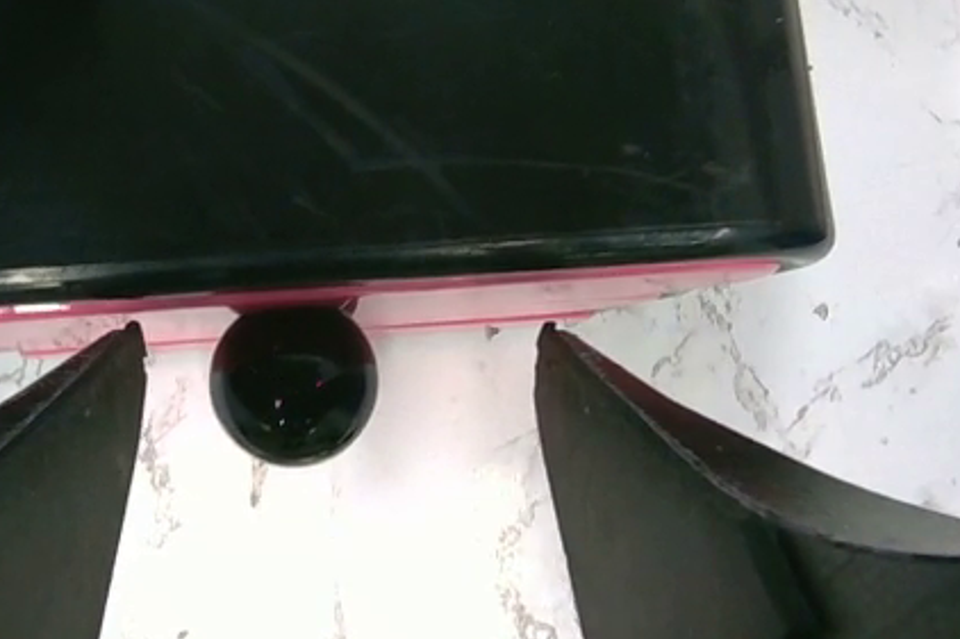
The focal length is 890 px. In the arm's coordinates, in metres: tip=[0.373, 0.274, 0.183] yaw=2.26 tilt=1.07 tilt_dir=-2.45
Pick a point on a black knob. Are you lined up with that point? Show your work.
Black knob: pixel (294, 369)
Going straight down, the gripper lands at: (337, 355)
Error right in the image: about -0.008 m
Error up in the image: about -0.001 m
Image right, in the arm's axes = (cos(yaw), sin(yaw)) = (cos(2.26), sin(2.26)) = (-0.636, 0.772)
Image up, in the arm's axes = (-sin(yaw), cos(yaw)) = (-0.772, -0.636)
Move = error right * image right + error up * image up = -0.008 * (-0.636, 0.772) + (-0.001) * (-0.772, -0.636) = (0.006, -0.006) m
New position = tip + move = (0.373, 0.274) + (0.006, -0.006) = (0.379, 0.268) m
Length of the move = sqrt(0.006^2 + (-0.006)^2) = 0.008 m
Lined up (within 0.02 m)? 0.008 < 0.02, so yes
